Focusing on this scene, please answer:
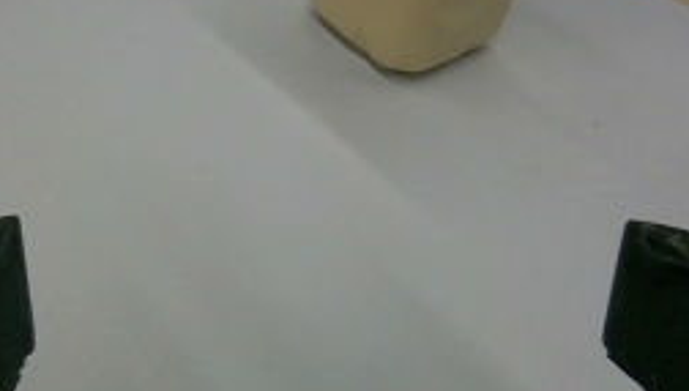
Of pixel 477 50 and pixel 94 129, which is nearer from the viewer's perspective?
pixel 94 129

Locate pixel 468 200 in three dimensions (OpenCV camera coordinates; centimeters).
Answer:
(5.0, 0.2, 25.3)

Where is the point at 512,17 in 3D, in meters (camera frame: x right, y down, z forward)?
(0.093, -0.100, 0.350)

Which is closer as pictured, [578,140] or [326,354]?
[326,354]

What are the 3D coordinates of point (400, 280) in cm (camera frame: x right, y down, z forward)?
(2.0, 3.1, 22.1)

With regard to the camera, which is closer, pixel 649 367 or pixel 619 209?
pixel 649 367

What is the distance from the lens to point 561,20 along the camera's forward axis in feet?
1.17

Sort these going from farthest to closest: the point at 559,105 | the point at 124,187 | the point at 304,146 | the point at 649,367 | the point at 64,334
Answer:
the point at 559,105 > the point at 304,146 > the point at 124,187 > the point at 64,334 > the point at 649,367

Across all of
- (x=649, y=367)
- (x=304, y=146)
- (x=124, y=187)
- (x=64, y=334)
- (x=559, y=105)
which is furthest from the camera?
(x=559, y=105)

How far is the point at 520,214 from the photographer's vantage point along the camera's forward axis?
25.3 centimetres

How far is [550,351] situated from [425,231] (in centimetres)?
6.1

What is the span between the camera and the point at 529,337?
21.6 centimetres

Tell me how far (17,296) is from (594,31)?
350 millimetres

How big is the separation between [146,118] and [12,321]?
0.19 metres

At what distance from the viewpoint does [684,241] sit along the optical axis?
3.38 inches

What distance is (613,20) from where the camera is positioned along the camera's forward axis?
36.6 centimetres

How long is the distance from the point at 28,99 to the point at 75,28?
55mm

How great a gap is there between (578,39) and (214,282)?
252mm

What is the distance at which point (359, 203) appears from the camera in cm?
24.0

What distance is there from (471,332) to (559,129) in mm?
125

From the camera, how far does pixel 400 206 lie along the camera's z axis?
24.4 centimetres

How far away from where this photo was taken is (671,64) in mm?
345

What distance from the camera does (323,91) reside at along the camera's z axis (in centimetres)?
28.1
